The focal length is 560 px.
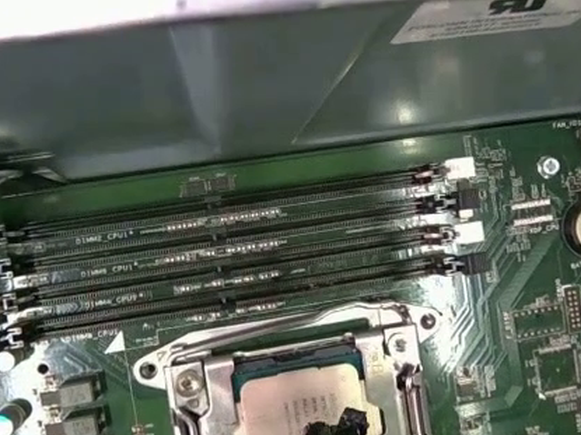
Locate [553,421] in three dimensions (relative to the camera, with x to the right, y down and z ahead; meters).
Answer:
(0.095, 0.074, 0.195)

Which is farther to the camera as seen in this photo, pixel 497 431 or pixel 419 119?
pixel 497 431

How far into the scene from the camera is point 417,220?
0.614 feet

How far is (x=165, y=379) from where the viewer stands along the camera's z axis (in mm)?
177

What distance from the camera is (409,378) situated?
0.184 meters

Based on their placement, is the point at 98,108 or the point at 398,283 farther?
the point at 398,283

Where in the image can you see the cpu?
(287, 404)

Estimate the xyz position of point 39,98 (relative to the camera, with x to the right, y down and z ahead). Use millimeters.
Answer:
(-43, -21, 96)

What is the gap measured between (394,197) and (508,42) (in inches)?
3.80

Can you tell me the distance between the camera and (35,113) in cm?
10.5

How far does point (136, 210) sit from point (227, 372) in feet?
0.196

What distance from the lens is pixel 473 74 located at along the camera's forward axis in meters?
0.114

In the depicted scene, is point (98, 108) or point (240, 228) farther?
point (240, 228)

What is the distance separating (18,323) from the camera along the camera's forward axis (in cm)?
16.8

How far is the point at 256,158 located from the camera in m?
0.181

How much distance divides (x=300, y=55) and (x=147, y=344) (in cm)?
12.4

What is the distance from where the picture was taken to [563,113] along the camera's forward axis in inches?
7.58
